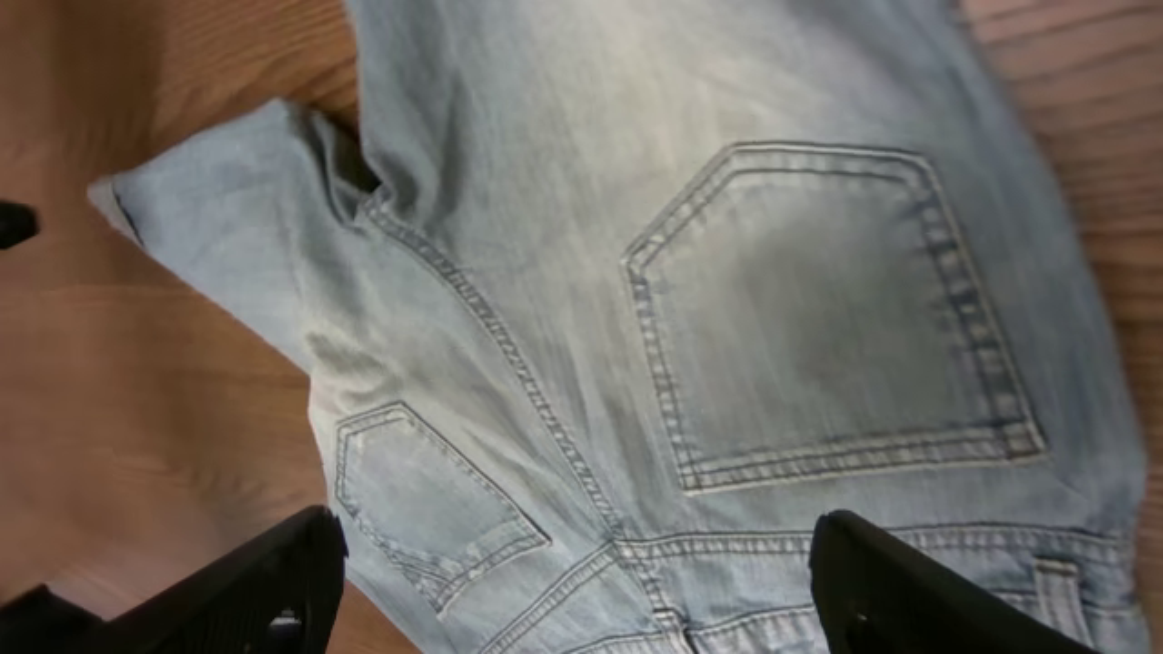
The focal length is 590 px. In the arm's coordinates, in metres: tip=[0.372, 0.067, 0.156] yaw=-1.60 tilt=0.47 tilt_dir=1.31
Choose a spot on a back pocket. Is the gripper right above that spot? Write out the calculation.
Back pocket: pixel (827, 318)
Where the gripper would land: (764, 295)
Gap right in the image: about 0.024 m
Gap up in the image: about -0.005 m
Image right, in the arm's axes = (cos(yaw), sin(yaw)) = (cos(-1.60), sin(-1.60)) = (-0.029, -1.000)
Image up, in the arm's axes = (-sin(yaw), cos(yaw)) = (1.000, -0.029)
Move = gap right * image right + gap up * image up = 0.024 * (-0.029, -1.000) + (-0.005) * (1.000, -0.029) = (-0.006, -0.024) m
Target = tip + move = (0.372, 0.067) + (-0.006, -0.024) = (0.366, 0.043) m
Length of the move = sqrt((-0.006)^2 + (-0.024)^2) = 0.025 m
Lined up (within 0.02 m)? 0.025 >= 0.02, so no
